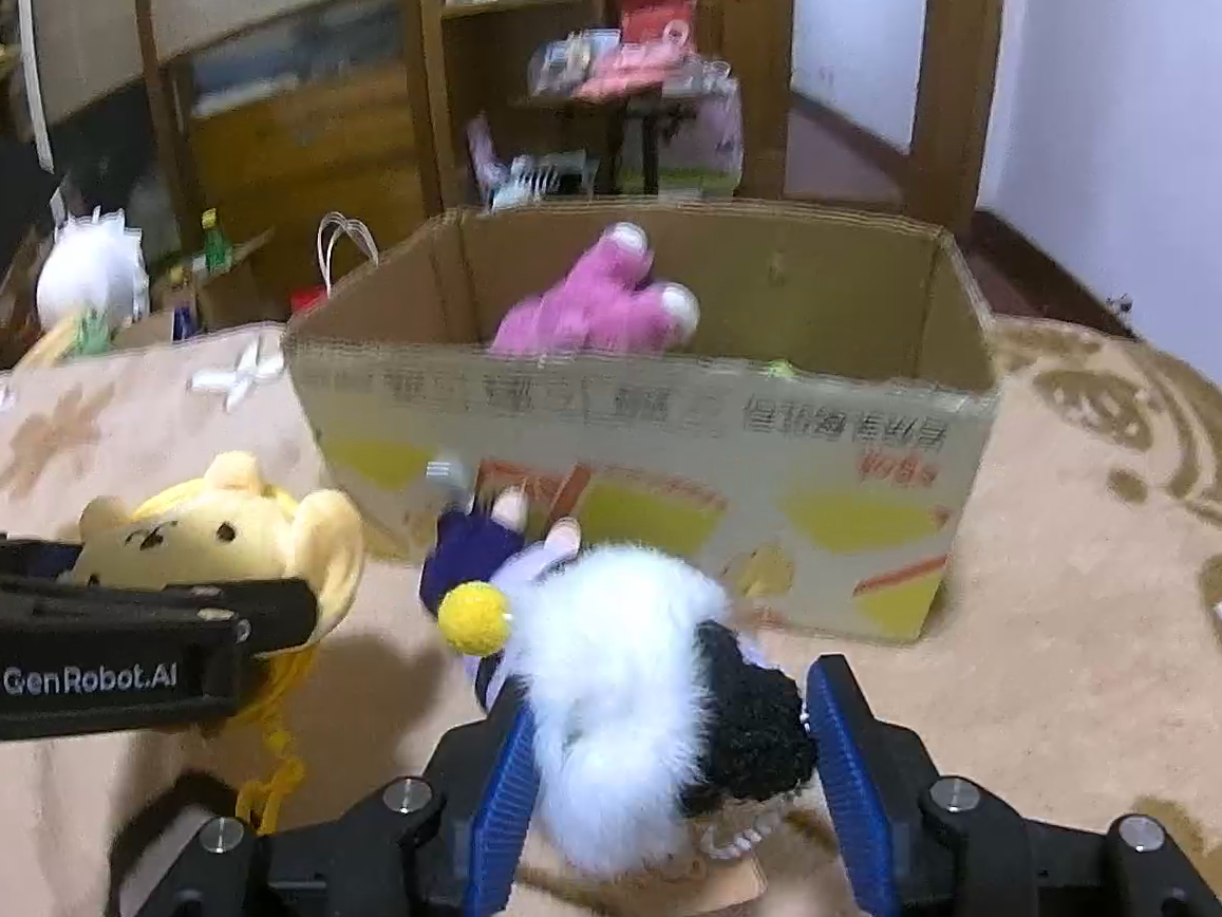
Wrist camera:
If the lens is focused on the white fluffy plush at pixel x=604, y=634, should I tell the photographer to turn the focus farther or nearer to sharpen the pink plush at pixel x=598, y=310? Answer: farther
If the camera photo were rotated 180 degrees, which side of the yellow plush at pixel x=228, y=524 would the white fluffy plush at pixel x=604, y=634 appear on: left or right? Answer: left
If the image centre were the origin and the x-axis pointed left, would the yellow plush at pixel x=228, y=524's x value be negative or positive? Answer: positive
